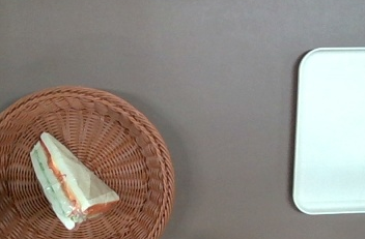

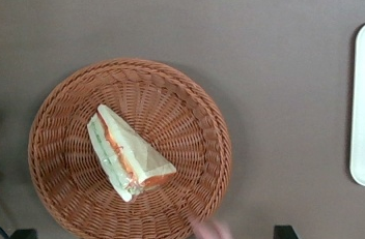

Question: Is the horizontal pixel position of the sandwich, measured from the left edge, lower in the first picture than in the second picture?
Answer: Yes.

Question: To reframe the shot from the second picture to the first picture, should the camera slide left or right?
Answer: Right.

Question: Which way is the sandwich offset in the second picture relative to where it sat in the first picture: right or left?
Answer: Right.

